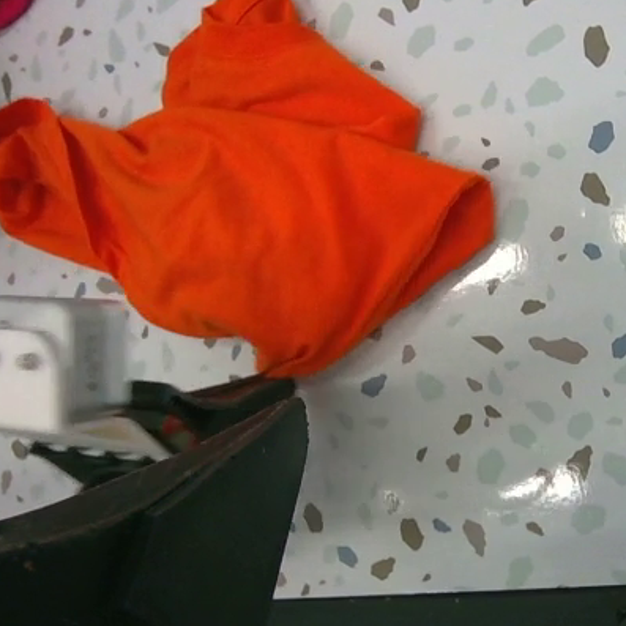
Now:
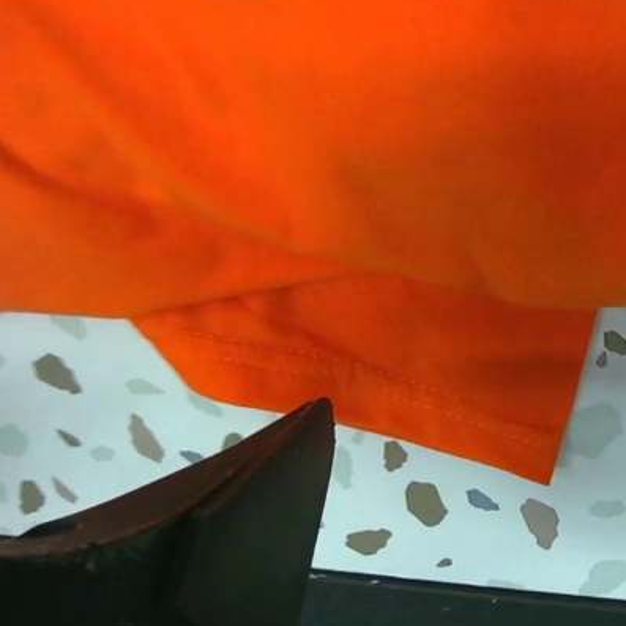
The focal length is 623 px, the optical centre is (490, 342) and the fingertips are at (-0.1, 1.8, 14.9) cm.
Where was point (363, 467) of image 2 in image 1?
[377, 514]
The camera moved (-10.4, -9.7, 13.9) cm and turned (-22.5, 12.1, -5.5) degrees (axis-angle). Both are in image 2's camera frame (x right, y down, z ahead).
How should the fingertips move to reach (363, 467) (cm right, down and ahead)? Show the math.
Match in image 1: (377, 514)
Lens distortion: small
With the camera's turn undone = (377, 514) rotated by (22.5, -12.1, 5.5) degrees = (232, 248)
Parallax in y = 248 − 467 = -219 px
Pixels from centre = 248 − 342 = -94 px
Depth = (focal length × move down − pixels from centre × move ahead) / parallax = (623 × (-9.7) − (-94) × 13.9) / (-219) = (-6043.1 − (-1306.6)) / (-219) = -4736.5 / (-219) = 21.6 cm
Right of the camera = (x − centre x) × depth / focal length = (363 − 490) × 21.6 / 623 = -4.4 cm
Down from the camera = (y − centre y) × depth / focal length = (467 − 342) × 21.6 / 623 = 4.3 cm
Offset = (right, down, depth) − fingertips = (-4.4, 4.3, 21.6) − (-0.1, 1.8, 14.9) = (-4.3, 2.5, 6.7) cm
Between the fingers? no
